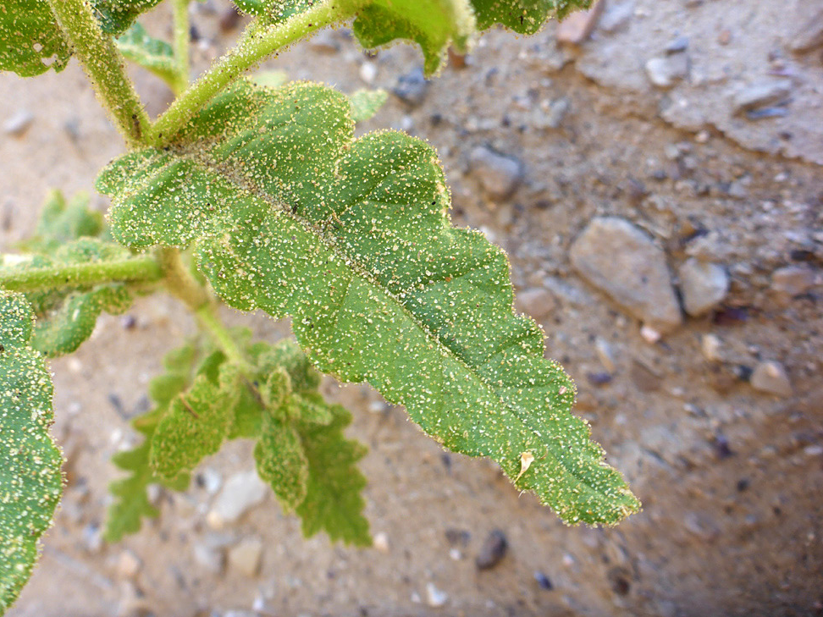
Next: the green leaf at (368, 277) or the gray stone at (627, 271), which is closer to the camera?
The green leaf, it seems.
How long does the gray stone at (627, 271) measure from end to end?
Maybe 27 mm.
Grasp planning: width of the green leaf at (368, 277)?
Somewhere near 38 mm.
